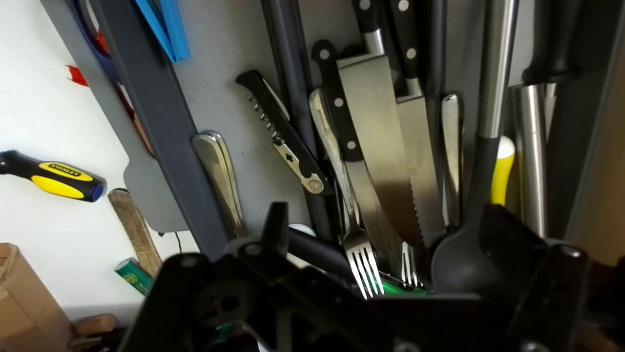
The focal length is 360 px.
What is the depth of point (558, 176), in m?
0.308
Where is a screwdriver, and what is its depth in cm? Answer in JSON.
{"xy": [55, 176], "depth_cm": 34.1}
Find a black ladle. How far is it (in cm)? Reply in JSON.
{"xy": [463, 259], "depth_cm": 35.2}
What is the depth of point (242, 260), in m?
0.110
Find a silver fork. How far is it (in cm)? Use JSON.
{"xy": [364, 259], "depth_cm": 35.6}
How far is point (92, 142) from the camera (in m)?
0.341
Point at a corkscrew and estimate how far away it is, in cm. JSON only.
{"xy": [287, 137], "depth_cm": 30.5}
